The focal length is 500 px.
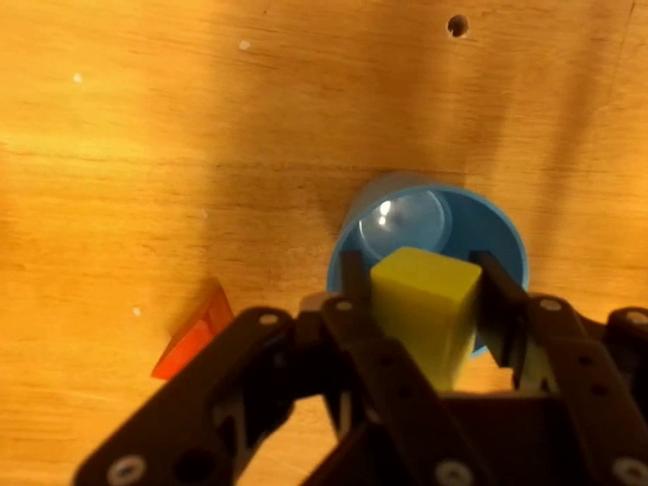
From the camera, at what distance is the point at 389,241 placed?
0.27m

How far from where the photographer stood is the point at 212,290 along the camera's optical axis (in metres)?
0.29

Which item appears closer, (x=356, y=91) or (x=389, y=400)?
(x=389, y=400)

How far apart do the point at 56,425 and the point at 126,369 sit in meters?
0.07

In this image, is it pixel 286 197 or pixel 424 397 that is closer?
pixel 424 397

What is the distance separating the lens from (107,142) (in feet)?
0.88

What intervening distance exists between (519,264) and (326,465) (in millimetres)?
138

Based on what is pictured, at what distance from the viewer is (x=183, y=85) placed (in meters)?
0.26

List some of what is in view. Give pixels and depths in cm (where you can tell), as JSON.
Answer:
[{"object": "yellow block", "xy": [426, 298], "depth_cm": 13.6}, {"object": "blue cup", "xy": [493, 230]}]

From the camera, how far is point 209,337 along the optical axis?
0.849ft

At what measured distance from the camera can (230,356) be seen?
0.10 m

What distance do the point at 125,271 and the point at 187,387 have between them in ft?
0.70

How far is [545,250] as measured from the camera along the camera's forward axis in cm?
27.6

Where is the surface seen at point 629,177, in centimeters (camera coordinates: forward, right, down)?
(26.2, 16.3, -3.5)

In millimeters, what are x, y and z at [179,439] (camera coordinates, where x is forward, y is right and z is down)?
(84, -24, 33)

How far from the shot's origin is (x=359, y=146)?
0.26m

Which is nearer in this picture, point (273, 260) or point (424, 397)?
point (424, 397)

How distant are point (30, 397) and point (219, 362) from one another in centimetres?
28.1
